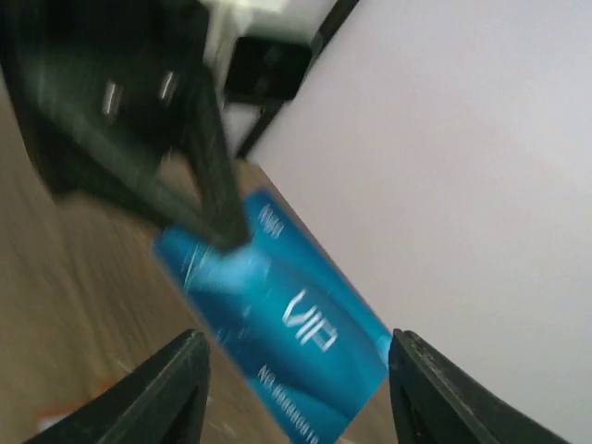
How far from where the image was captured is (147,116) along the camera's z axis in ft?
0.432

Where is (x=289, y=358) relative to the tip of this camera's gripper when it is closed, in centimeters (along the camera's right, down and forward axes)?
(-0.3, 1.0, 2.1)

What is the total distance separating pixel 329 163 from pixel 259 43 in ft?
2.111

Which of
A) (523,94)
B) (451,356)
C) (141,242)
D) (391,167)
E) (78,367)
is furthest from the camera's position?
(391,167)

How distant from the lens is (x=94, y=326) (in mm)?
330

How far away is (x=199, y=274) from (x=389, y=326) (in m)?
0.647

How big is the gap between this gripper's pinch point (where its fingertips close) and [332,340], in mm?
30

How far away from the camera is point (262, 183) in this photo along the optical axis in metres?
0.829

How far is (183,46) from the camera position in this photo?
0.137 m

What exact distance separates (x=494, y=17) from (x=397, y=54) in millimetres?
173

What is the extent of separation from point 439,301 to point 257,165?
51.5cm

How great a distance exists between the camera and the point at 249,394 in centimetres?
38.4

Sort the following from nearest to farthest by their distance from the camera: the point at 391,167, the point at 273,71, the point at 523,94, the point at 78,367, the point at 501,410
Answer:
the point at 501,410 < the point at 273,71 < the point at 78,367 < the point at 523,94 < the point at 391,167

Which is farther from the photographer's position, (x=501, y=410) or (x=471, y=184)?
(x=471, y=184)

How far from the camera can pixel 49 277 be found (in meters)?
0.336

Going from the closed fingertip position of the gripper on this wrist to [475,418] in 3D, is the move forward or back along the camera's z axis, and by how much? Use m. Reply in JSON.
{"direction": "back", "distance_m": 0.039}

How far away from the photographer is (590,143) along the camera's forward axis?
0.523m

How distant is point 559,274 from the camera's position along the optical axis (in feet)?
1.773

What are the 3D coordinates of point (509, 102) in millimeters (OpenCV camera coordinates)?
(354, -197, 588)

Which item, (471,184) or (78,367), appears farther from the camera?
(471,184)

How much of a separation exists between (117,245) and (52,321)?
123mm

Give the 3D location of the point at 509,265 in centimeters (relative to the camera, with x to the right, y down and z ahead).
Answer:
(35.0, 7.1, 58.2)

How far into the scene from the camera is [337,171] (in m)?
0.790

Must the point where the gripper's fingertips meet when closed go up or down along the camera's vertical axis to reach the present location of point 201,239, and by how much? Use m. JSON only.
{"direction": "up", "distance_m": 0.029}

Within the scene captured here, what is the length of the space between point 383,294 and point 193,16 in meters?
0.654

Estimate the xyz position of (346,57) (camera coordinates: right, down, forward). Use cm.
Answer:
(11.4, -35.9, 78.6)

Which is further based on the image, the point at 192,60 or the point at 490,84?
the point at 490,84
